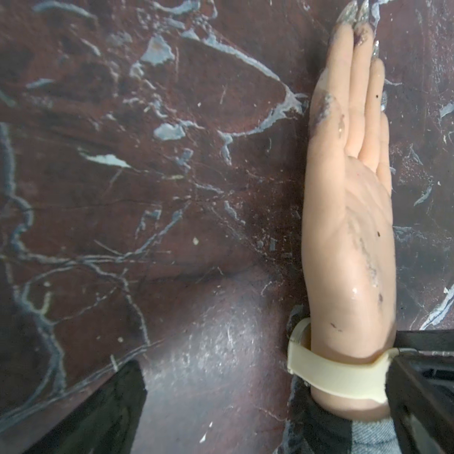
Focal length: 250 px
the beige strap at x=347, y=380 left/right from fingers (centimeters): 4.0 right
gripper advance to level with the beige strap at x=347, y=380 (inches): 0.6
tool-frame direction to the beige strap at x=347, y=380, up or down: down
